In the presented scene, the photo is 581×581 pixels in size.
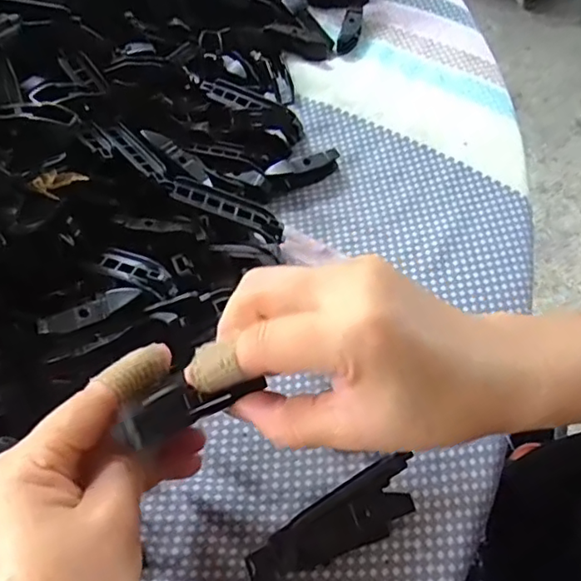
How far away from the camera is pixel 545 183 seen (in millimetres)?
1432

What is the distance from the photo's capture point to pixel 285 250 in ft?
1.129

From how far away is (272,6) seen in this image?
0.439 meters

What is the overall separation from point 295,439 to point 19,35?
291 mm

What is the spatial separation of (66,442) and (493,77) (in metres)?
0.384

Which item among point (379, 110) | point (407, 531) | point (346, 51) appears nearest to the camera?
point (407, 531)

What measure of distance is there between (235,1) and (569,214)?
116.7cm

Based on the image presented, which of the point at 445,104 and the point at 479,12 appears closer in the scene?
the point at 445,104

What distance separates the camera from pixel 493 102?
0.410 metres

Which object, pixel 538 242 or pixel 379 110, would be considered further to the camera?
pixel 538 242

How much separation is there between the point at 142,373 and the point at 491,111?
12.30 inches

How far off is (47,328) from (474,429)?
19.6 centimetres

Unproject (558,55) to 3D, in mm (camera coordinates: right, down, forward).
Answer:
(757, -663, 1606)

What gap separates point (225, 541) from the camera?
0.263m

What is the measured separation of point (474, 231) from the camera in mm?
350

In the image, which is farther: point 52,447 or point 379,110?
point 379,110

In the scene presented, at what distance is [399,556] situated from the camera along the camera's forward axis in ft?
0.850

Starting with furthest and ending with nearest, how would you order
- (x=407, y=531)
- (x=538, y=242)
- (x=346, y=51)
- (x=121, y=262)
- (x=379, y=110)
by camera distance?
(x=538, y=242) > (x=346, y=51) > (x=379, y=110) > (x=121, y=262) > (x=407, y=531)

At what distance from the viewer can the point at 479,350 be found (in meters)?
0.210

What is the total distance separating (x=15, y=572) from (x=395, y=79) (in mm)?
382

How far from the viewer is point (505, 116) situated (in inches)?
15.86

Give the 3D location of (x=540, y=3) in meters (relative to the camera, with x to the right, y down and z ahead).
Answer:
(0.858, -0.984, 1.952)

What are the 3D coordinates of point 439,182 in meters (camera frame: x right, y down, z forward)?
(0.097, -0.070, 0.372)
